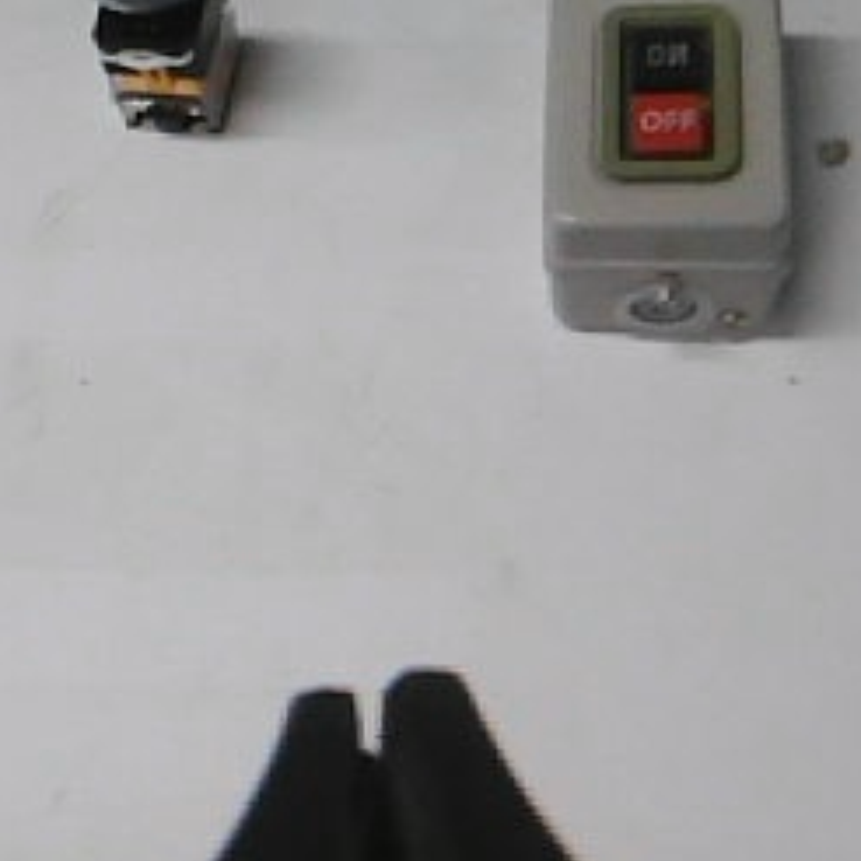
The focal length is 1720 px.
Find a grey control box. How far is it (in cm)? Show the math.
Pixel: (666, 78)
Edges: (547, 131), (785, 131)
Apparent size = 785 - 547 = 238 px
Real size ≈ 5.6 cm
Distance = focal length · real size / apparent size = 1720 · 5.6 / 238 = 40.5 cm
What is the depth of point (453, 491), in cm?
42.2
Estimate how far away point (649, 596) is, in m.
0.402
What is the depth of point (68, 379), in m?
0.451
